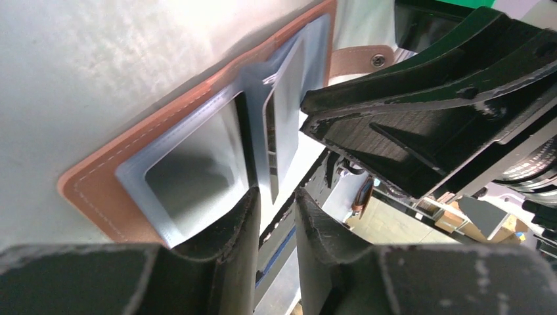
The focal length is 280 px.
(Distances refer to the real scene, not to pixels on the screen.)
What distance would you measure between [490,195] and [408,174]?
0.234m

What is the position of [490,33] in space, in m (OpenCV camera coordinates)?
(0.120, -0.071, 0.159)

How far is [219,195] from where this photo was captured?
0.473 ft

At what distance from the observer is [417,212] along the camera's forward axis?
4.279 metres

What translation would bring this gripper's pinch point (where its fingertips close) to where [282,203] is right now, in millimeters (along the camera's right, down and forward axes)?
(4, 23, 111)

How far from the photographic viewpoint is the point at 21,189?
0.233 feet

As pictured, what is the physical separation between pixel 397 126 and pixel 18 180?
0.513 ft

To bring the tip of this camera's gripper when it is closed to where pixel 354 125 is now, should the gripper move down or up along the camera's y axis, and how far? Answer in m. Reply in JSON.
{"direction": "up", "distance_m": 0.036}

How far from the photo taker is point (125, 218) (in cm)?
10.1

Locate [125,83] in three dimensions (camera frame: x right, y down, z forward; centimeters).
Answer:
(-4.5, -2.2, 8.2)

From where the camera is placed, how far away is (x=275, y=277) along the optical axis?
35.6 cm

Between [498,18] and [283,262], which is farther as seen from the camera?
[283,262]

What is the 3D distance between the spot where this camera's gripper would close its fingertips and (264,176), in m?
0.020

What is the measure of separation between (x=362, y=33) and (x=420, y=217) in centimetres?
463.9

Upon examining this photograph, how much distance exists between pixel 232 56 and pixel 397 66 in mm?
111

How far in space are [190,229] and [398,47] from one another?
14.46 inches

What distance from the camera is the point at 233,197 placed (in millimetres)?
157

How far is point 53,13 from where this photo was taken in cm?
6.1

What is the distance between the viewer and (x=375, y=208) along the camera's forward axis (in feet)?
15.054

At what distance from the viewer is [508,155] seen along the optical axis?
5.79 inches

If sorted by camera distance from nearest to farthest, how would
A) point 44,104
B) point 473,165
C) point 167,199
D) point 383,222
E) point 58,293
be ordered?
point 58,293 < point 44,104 < point 167,199 < point 473,165 < point 383,222

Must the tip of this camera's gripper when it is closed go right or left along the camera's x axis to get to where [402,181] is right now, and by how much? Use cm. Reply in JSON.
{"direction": "right", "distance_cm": 7.6}

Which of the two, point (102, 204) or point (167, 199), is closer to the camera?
point (102, 204)

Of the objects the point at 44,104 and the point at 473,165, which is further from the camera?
the point at 473,165

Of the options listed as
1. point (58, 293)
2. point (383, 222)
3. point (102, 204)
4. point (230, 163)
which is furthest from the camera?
point (383, 222)

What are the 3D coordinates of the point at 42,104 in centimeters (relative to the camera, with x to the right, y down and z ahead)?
(-5.7, -1.3, 6.7)

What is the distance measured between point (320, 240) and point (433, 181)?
113mm
